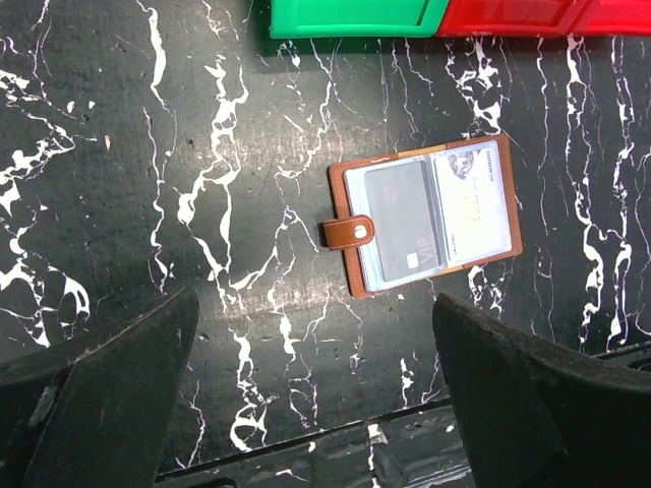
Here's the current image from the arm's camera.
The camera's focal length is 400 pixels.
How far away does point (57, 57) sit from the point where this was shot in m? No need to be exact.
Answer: 0.24
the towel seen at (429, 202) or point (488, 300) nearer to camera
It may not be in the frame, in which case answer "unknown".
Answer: unknown
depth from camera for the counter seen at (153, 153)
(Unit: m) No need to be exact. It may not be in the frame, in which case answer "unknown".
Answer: 0.26
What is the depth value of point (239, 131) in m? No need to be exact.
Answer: 0.28
